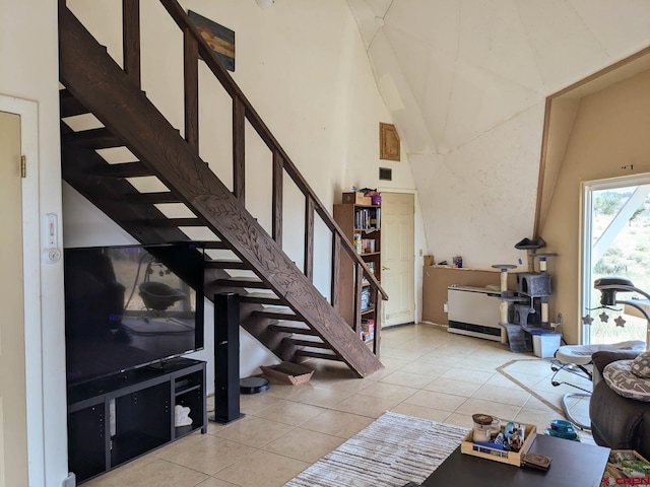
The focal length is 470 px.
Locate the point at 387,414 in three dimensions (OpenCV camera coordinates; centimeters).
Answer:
(49, 135, 371)

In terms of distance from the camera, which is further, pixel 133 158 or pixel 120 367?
pixel 133 158

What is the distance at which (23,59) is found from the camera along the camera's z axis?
227cm

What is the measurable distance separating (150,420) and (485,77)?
15.5 ft

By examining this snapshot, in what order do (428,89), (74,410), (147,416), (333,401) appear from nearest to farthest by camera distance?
1. (74,410)
2. (147,416)
3. (333,401)
4. (428,89)

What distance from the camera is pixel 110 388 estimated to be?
9.17ft

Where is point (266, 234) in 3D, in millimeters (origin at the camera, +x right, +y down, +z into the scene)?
(-420, -62, 3396)

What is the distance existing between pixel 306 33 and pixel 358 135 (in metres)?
1.59

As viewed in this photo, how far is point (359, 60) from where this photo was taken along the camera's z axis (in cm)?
616

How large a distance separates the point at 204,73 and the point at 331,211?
92.8 inches

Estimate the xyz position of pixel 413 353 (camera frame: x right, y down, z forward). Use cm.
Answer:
(107, 132, 566)

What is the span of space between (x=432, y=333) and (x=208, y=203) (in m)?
4.73

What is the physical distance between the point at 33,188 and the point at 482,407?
3552 mm

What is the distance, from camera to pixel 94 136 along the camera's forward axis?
2.78 m

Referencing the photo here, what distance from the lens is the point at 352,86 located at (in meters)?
6.10

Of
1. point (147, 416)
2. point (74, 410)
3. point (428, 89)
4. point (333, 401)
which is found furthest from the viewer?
point (428, 89)

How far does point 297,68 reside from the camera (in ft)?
16.6

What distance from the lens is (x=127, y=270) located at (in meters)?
2.92

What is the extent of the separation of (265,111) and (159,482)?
3394 millimetres

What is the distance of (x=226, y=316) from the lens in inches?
140

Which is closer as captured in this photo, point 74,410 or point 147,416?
point 74,410

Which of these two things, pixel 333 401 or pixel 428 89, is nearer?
pixel 333 401

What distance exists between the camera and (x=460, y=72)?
543 centimetres
